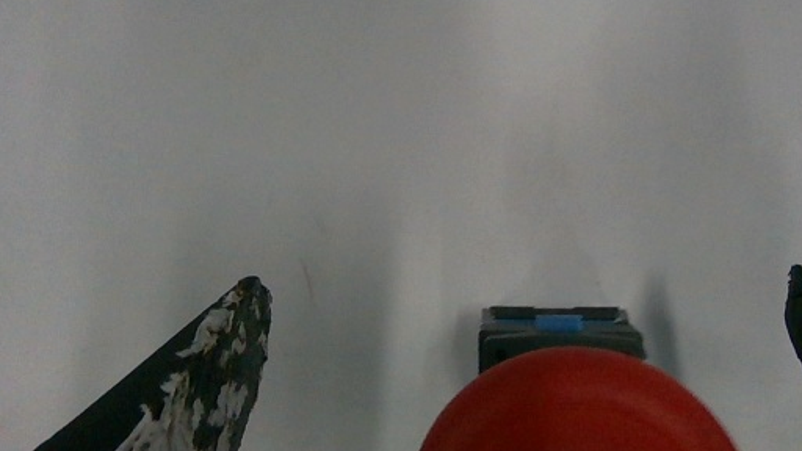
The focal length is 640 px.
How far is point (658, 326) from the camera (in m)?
0.137
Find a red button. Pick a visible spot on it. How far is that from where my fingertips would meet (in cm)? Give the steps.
Where the fingertips would meet: at (533, 297), depth ≈ 10.0 cm
Red button: at (581, 429), depth ≈ 7.8 cm
Ahead = object depth - fingertip depth = 7.8 - 10.0 = -2.2 cm
Right of the fingertips ≈ 0.4 cm
Down from the fingertips ≈ 1.1 cm
Straight-line distance = √(ahead² + right² + down²) = √((-2.2)² + 0.4² + 1.1²) = 2.5 cm
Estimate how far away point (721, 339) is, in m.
0.136
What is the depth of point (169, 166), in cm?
14.9
